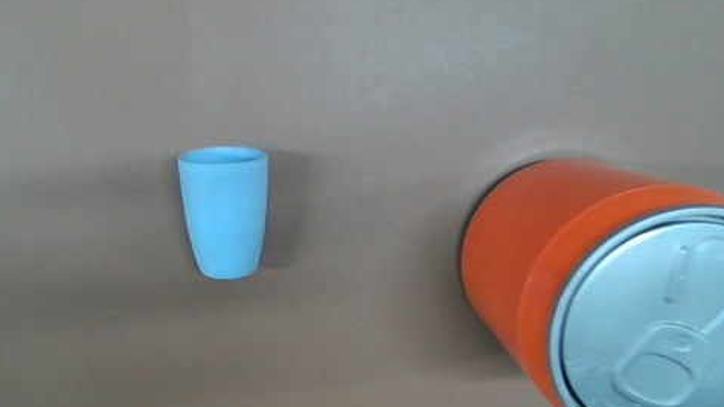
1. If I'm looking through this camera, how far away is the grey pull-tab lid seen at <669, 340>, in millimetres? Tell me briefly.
About 361 millimetres from the camera.
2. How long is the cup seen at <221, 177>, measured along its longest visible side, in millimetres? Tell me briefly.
About 118 millimetres.
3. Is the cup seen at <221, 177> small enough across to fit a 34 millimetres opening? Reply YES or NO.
NO
